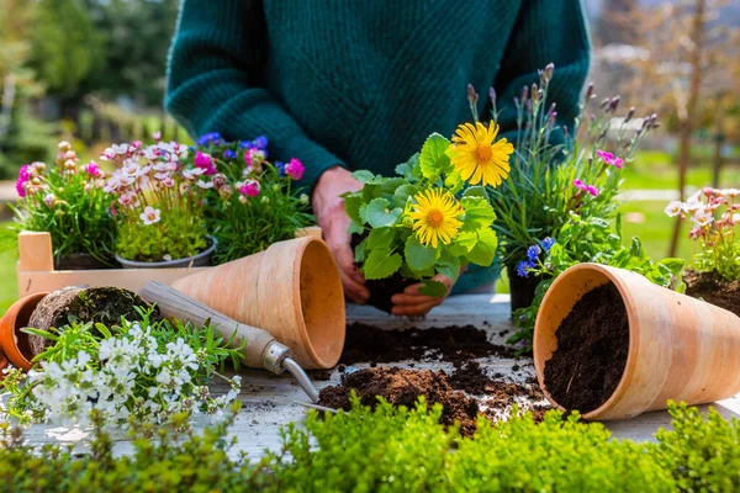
Quick check: width of the small potted plant at [558, 173]?
Around 0.179 m, I'd say.

Estimate the distance that separates the small potted plant at [558, 173] and the terracotta pot at [281, 297].
The distance is about 0.348 m.

closest to cam between the clay pot rim at [632, 335] and the small potted plant at [558, 173]?
The closer one is the clay pot rim.

The clay pot rim at [632, 335] length?
I'd put the clay pot rim at [632, 335] at 0.127 m.

